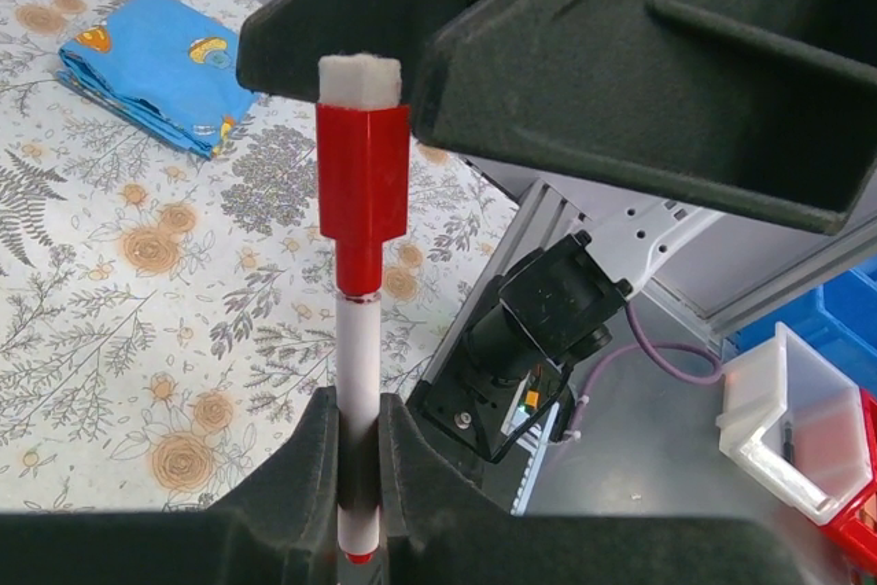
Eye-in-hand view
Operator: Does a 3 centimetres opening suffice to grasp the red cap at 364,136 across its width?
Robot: Yes
